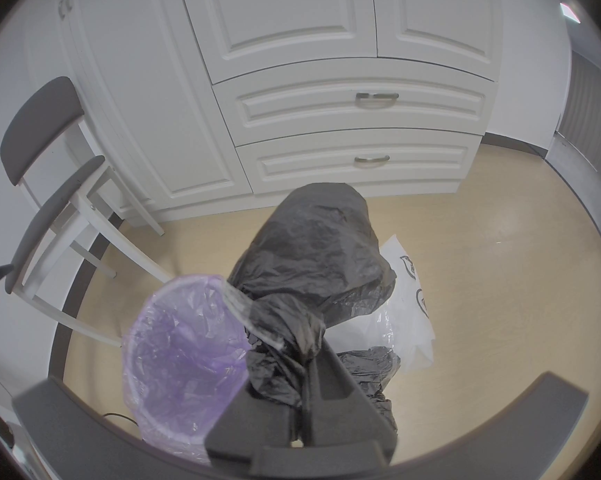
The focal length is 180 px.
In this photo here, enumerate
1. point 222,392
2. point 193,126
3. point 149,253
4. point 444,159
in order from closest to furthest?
point 222,392, point 193,126, point 444,159, point 149,253

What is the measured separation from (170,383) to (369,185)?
0.725 metres

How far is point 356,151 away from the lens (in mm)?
481

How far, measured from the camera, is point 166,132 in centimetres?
40.5

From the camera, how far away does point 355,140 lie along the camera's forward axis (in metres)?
0.451

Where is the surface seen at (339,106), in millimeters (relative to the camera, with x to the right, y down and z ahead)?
(100, -332, 379)

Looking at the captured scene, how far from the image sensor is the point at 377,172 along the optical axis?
20.98 inches

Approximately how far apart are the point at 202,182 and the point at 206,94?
11.91 inches

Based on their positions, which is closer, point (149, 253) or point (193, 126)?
point (193, 126)

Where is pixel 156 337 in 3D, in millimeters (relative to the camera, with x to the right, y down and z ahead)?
(-235, 161, 221)

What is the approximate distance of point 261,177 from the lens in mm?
564

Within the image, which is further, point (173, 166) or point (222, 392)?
point (173, 166)

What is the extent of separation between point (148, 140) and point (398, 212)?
34.33 inches

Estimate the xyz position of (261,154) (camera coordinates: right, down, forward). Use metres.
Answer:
(-0.114, -0.252, 0.494)

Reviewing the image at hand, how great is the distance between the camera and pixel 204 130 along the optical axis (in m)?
0.419

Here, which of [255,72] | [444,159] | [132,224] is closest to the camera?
[255,72]

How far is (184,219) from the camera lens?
0.734m

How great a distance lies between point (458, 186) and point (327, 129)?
2.081 ft

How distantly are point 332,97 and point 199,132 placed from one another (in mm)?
375

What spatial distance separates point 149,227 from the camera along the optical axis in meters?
0.754

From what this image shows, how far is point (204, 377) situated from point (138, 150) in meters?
0.692

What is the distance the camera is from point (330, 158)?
50.3cm
